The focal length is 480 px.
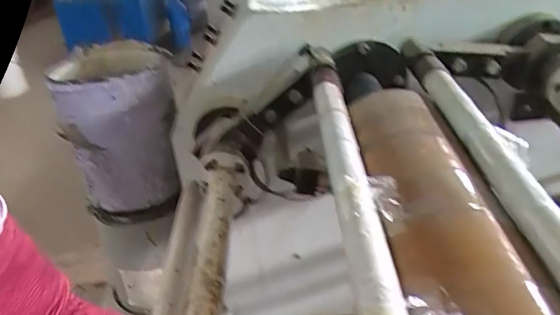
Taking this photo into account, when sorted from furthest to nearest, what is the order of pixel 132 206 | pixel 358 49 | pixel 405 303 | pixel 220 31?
1. pixel 132 206
2. pixel 220 31
3. pixel 358 49
4. pixel 405 303

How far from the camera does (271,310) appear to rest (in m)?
1.278

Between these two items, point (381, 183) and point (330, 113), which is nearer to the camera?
point (381, 183)

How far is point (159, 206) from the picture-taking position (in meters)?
1.099

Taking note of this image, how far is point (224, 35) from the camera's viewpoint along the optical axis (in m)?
0.990

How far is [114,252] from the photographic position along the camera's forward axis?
3.820ft

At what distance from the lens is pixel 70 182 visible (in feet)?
3.820

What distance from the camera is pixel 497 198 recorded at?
1.762 feet

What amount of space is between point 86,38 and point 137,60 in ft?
0.708

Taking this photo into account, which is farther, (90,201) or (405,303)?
(90,201)

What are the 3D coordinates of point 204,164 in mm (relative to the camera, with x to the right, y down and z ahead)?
(-135, 12, 849)

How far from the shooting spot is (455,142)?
603 mm

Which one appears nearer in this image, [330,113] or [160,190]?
[330,113]

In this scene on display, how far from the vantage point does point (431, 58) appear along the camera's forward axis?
75.4 cm

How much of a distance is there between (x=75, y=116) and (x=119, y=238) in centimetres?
33.5

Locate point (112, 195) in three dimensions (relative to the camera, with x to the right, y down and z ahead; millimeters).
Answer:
(-383, 88, 1097)

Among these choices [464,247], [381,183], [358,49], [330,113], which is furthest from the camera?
[358,49]

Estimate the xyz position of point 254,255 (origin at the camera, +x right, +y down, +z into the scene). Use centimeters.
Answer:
(-6.4, 24.4, 119.1)

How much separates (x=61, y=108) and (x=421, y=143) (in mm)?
743

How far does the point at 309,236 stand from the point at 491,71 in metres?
0.511

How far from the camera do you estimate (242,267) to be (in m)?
1.229
